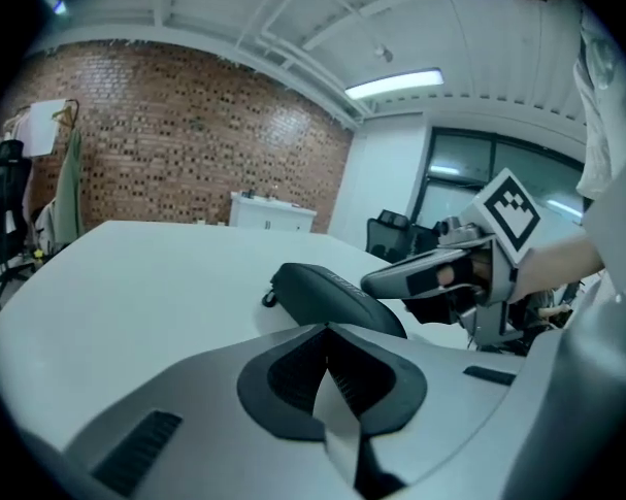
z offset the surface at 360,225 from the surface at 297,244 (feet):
6.5
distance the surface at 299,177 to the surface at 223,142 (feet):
3.7
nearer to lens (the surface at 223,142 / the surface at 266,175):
surface at 223,142
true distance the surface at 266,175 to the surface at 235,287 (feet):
6.8
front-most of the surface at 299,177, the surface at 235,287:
surface at 235,287
